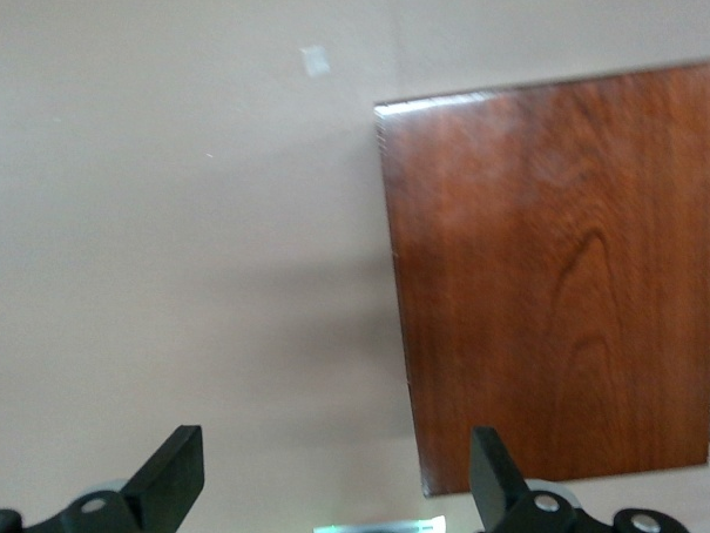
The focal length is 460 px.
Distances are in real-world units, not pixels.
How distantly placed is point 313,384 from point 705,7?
0.637m

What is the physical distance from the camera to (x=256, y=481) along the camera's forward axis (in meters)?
0.655

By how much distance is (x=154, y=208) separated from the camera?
561mm

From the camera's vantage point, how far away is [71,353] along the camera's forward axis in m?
0.614

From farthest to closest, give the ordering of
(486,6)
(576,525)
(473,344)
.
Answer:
1. (486,6)
2. (473,344)
3. (576,525)

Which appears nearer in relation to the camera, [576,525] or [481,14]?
[576,525]

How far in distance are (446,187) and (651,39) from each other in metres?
0.365

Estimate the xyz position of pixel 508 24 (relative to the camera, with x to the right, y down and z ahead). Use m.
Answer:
(0.171, -0.270, 0.498)

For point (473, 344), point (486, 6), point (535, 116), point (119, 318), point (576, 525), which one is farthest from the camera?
point (119, 318)

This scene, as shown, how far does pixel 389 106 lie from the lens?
330 mm

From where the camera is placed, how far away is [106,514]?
0.103 meters

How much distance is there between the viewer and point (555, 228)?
0.345m

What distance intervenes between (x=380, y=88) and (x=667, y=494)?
695 mm

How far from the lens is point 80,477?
0.662 meters

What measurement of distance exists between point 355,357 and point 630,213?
0.373 m

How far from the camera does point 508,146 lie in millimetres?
331

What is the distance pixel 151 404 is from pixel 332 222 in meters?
0.357

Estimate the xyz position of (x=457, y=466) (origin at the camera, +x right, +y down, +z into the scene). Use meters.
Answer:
(0.091, 0.177, 0.399)

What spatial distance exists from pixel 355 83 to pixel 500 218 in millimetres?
270

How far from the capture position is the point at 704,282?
353 millimetres

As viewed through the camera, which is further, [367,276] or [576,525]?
[367,276]

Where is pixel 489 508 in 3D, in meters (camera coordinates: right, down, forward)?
(0.037, 0.067, 0.124)

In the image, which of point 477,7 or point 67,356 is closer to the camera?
point 477,7
